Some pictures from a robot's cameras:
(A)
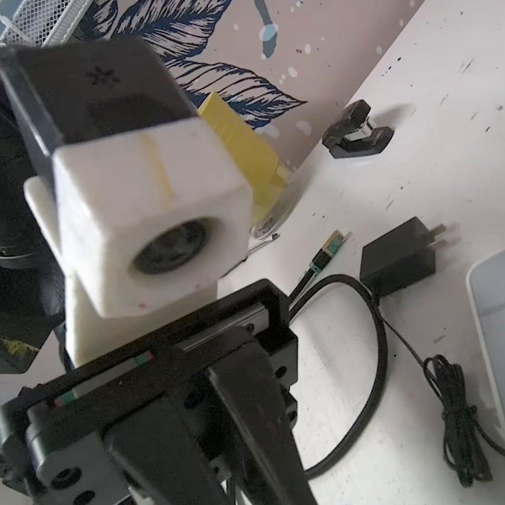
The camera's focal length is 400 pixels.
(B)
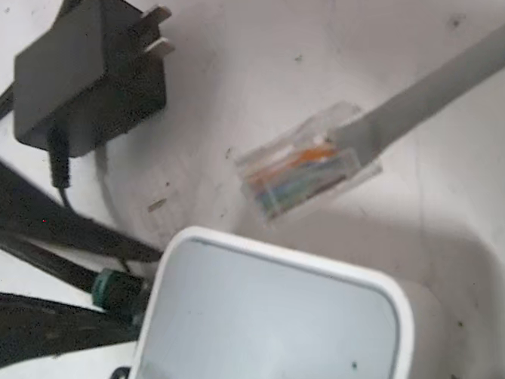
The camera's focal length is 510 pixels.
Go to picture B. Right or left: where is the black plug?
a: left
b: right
a: left
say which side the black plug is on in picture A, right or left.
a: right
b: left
a: right
